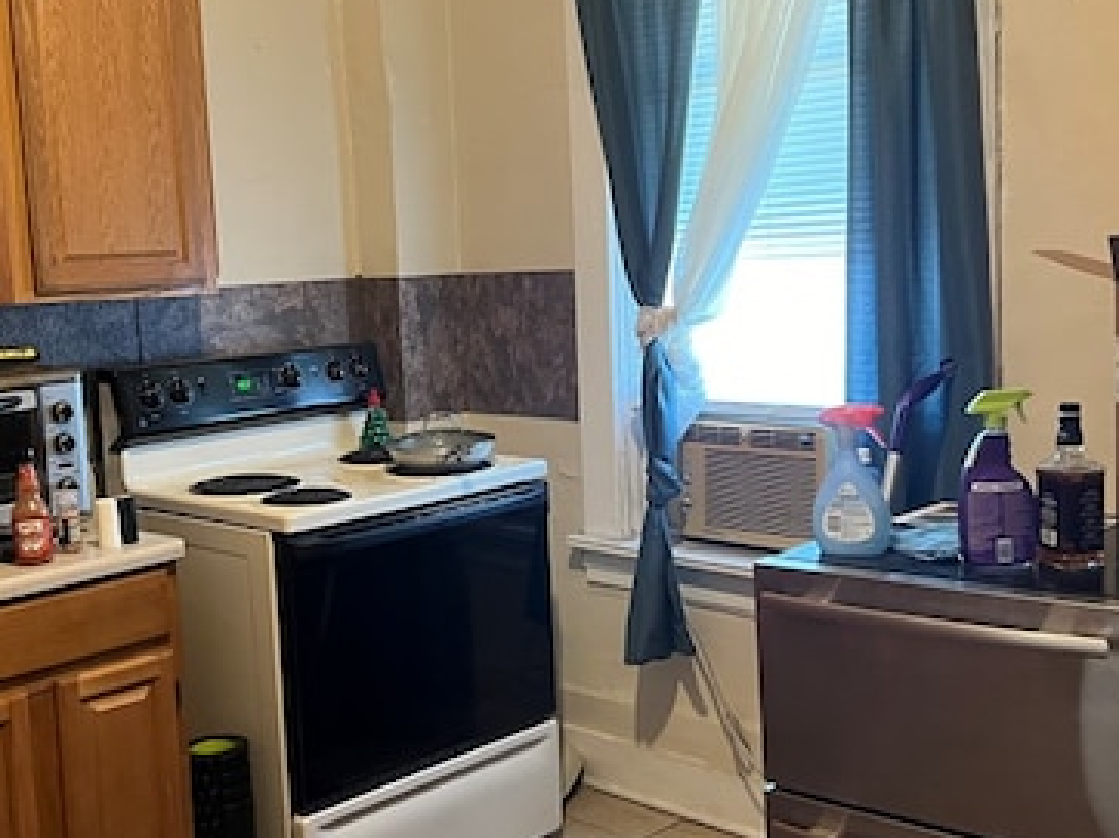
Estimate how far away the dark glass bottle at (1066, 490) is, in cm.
219.1
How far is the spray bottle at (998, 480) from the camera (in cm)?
225.8
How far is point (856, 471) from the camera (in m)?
2.42
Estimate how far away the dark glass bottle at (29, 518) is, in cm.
263.1
